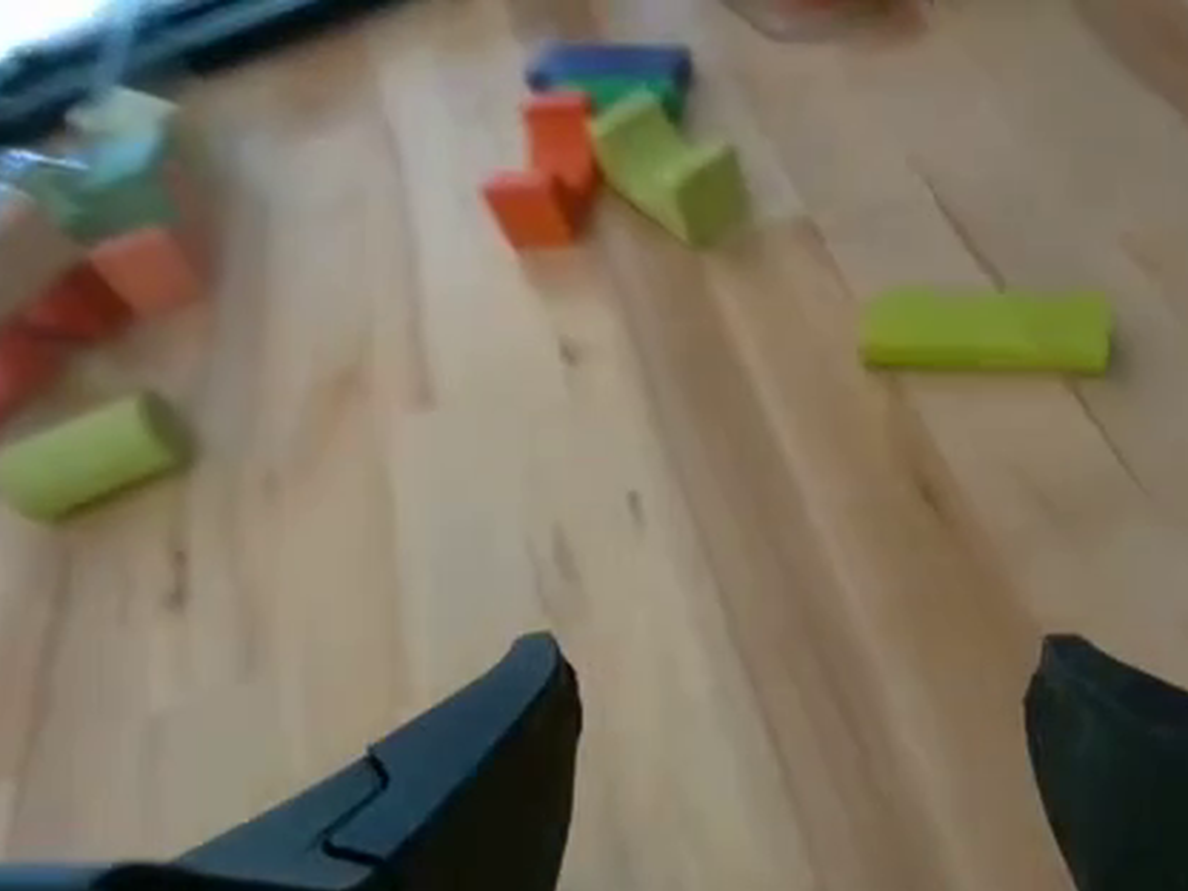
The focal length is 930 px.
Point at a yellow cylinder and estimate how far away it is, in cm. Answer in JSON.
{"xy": [118, 444], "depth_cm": 33.3}
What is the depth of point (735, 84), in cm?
40.6
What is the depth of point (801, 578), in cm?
26.7
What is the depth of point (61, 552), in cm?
34.1
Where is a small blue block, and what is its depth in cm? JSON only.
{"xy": [569, 58], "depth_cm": 41.1}
